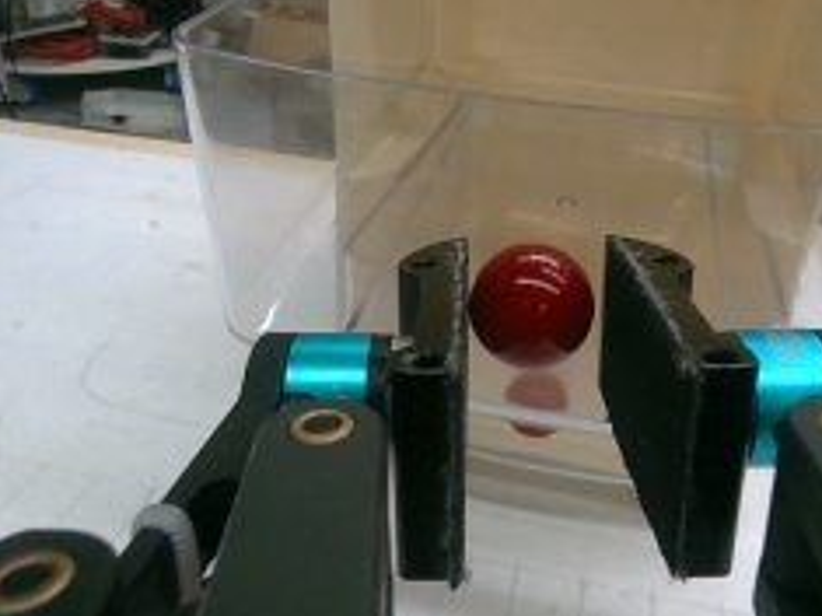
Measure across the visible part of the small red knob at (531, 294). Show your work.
Physical span: about 1.9 cm
Edges: (531, 243), (531, 365)
Apparent span = 365 - 243 = 122 px
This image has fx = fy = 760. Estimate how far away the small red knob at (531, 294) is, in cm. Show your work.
Distance = focal length * physical span / apparent span = 760 * 1.9 / 122 = 11.8 cm
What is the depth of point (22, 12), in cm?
243.6
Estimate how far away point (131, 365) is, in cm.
29.3
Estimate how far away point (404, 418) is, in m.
0.079
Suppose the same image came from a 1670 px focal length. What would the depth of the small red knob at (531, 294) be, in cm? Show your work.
Distance = focal length * physical span / apparent span = 1670 * 1.9 / 122 = 26.0 cm
